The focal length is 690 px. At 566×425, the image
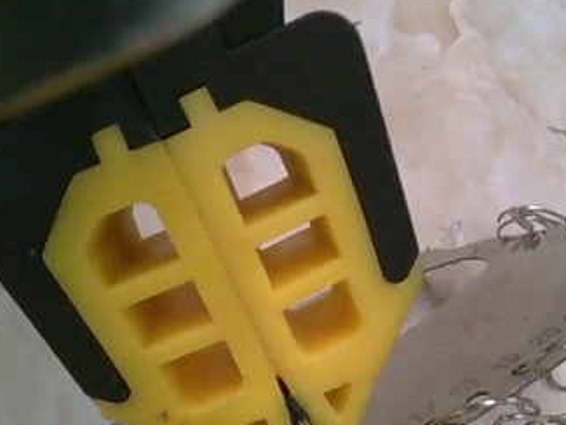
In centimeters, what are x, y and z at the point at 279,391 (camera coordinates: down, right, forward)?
(2.7, -0.1, 10.3)

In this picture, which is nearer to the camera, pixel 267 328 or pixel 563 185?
pixel 267 328

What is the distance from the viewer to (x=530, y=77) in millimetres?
255

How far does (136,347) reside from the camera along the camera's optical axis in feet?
0.312

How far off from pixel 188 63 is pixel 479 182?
175 mm

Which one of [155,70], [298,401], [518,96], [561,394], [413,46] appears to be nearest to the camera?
[155,70]

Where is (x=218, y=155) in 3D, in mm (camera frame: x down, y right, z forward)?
(-7, -8, 87)

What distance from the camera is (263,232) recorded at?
0.092 metres

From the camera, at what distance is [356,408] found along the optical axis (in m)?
0.108

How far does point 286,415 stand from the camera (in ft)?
0.345

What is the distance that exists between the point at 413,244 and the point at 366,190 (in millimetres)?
12

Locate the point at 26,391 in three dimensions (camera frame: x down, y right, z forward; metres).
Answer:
(0.062, -0.089, 0.235)

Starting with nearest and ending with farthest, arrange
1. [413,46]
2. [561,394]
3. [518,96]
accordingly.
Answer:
[561,394]
[518,96]
[413,46]

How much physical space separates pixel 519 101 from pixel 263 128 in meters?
0.188

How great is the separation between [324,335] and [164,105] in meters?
0.044

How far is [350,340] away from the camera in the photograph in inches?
4.04

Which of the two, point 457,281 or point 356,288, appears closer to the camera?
point 356,288

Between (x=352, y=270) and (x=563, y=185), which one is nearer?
(x=352, y=270)

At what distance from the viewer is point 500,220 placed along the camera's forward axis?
0.747ft

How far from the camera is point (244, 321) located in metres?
0.096

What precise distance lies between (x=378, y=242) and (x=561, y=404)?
4.98 inches

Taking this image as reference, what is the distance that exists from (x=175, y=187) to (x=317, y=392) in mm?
40

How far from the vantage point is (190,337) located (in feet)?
0.316
